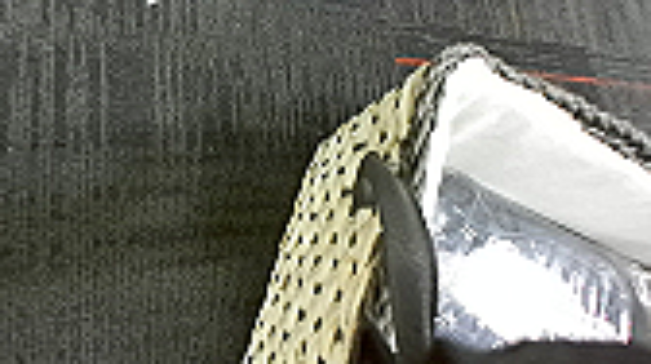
Between the spot at pixel x=404, y=56 and the spot at pixel x=56, y=94, the one closer to the camera is the spot at pixel x=56, y=94.
Measured from the camera, the spot at pixel x=211, y=106 is 298 mm away.
The spot at pixel x=606, y=261 appears at a camera distance of 320 mm.
Seen from the camera, the spot at pixel x=323, y=63 lies at a depth of 346 mm.
Going straight from the spot at pixel x=404, y=56 to the spot at pixel x=606, y=261 covers 284 mm.
Looking through the camera, the spot at pixel x=587, y=280 is about 313 mm away.
In camera coordinates, the spot at pixel x=191, y=98 has a depth of 293 mm.
